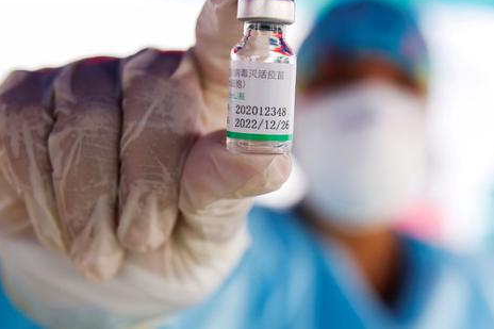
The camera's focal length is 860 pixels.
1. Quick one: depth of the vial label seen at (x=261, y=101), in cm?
The depth is 19.9 cm.
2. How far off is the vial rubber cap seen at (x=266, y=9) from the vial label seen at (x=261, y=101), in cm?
Roughly 2.1 cm.
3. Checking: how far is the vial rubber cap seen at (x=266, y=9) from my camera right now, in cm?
19.9 cm from the camera.
